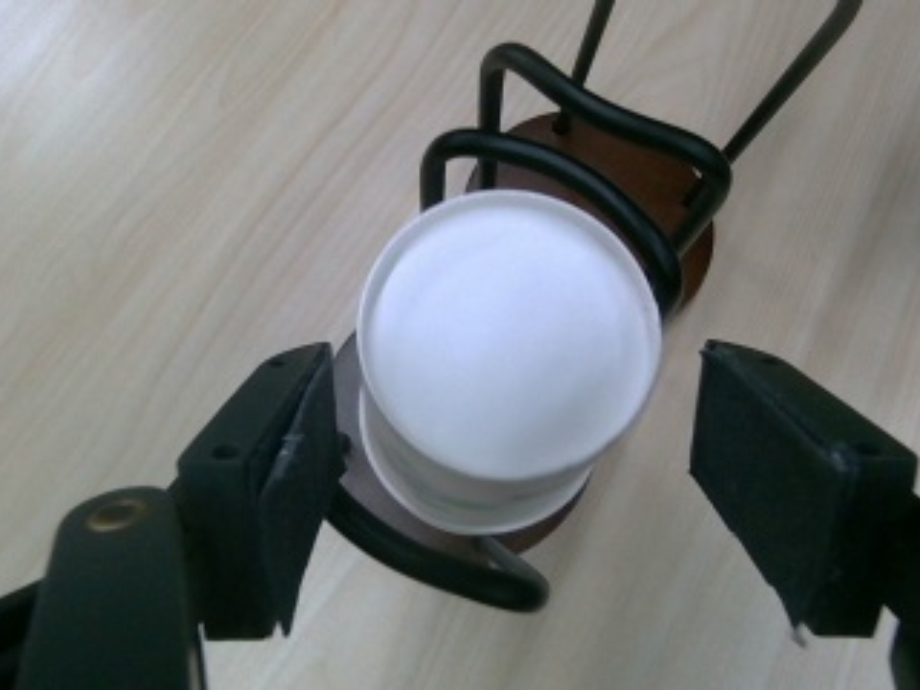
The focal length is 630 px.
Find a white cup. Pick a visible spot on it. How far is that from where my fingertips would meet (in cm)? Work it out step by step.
Where the fingertips would meet: pixel (510, 386), depth ≈ 11.4 cm
White cup: pixel (510, 323), depth ≈ 12.1 cm
Forward = object depth - fingertip depth = 12.1 - 11.4 = 0.7 cm
Right of the fingertips ≈ 0.1 cm
Down from the fingertips ≈ -1.2 cm
Total distance = sqrt(forward^2 + right^2 + down^2) = sqrt(0.7^2 + 0.1^2 + (-1.2)^2) = 1.4 cm
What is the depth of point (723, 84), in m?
0.30
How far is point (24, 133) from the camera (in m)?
0.28
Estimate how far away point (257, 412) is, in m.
0.08
